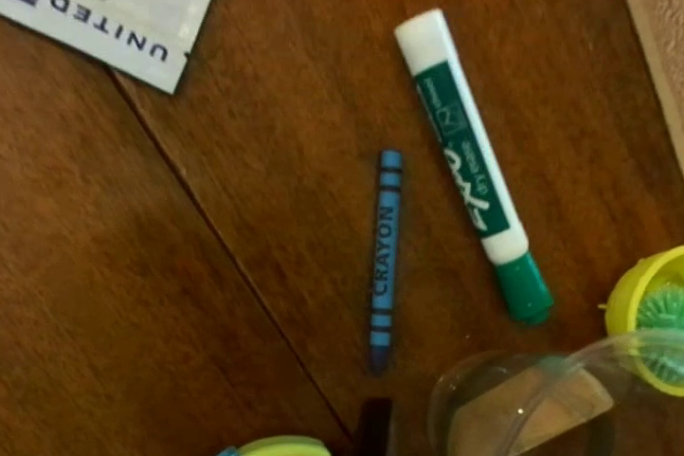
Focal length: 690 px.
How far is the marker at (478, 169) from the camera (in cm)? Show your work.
Physical span ≈ 1.8 cm
Opposite edges: (453, 179), (497, 162)
Span in the image = √((497 - 453)² + (179 - 162)²) = 47 px
Depth = focal length × physical span / span in the image = 690 × 1.8 / 47 = 26.4 cm
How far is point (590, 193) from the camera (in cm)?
29.0
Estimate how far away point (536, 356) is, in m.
0.284
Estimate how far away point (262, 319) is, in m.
0.253
